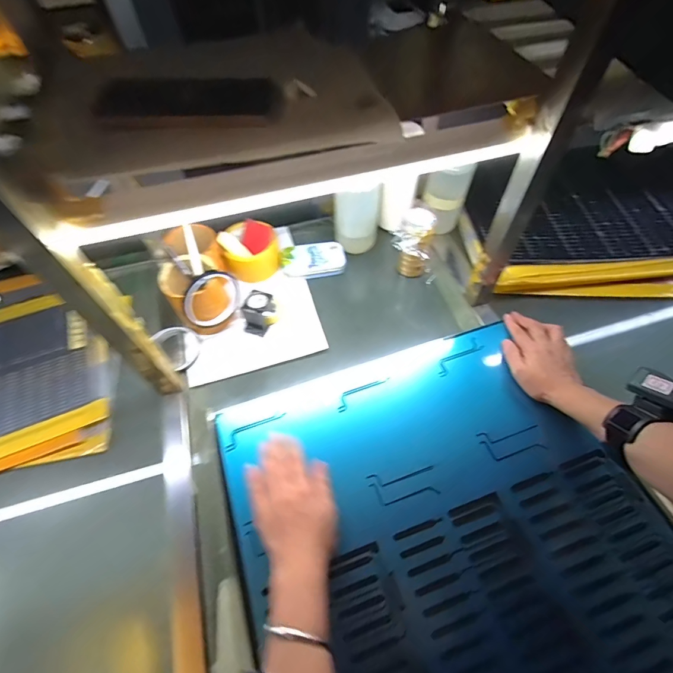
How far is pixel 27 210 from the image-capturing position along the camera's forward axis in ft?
0.924

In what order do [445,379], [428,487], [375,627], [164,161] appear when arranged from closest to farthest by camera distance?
1. [164,161]
2. [375,627]
3. [428,487]
4. [445,379]

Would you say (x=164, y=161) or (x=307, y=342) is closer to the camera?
(x=164, y=161)

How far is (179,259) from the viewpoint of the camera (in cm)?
55.0

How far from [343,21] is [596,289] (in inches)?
53.76

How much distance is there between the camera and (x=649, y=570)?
16.22 inches

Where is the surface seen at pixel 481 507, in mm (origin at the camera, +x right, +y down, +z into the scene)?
(177, 210, 448)

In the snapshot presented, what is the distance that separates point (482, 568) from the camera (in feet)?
1.363

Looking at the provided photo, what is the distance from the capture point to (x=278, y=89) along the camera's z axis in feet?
1.160

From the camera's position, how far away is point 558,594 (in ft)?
1.328

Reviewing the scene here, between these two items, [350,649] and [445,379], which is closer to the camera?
[350,649]

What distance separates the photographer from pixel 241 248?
62.0cm

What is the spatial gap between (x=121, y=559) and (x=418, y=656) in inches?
21.97

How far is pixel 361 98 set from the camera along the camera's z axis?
0.360 m

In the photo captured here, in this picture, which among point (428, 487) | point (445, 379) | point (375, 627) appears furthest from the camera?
point (445, 379)

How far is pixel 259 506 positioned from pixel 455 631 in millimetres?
249

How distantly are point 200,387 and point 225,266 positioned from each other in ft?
0.703

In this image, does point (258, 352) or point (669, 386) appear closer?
point (669, 386)

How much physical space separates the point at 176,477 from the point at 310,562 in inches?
8.41

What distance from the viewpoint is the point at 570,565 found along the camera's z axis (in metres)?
0.418

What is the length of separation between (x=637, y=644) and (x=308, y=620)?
349 millimetres

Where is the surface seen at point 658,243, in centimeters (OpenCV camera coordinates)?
(59.1, -17.0, 67.1)

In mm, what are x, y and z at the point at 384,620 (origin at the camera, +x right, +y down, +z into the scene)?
(51, 306, 394)
